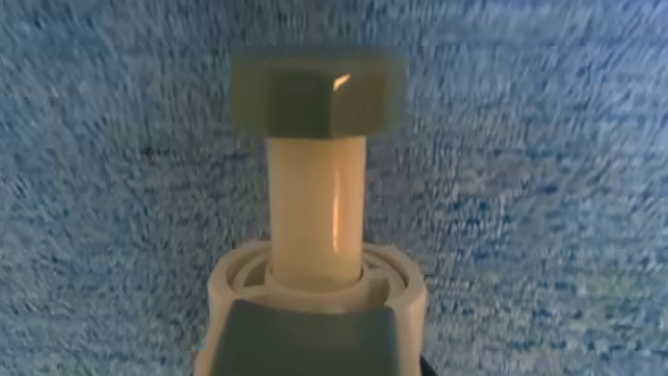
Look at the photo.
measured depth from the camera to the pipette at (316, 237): 0.08 m
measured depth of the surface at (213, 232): 0.12 m
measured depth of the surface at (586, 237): 0.11 m
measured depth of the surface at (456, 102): 0.11 m
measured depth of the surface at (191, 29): 0.11 m
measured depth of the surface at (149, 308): 0.13 m
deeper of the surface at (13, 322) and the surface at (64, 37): The surface at (13, 322)
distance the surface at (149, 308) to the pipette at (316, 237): 0.08 m
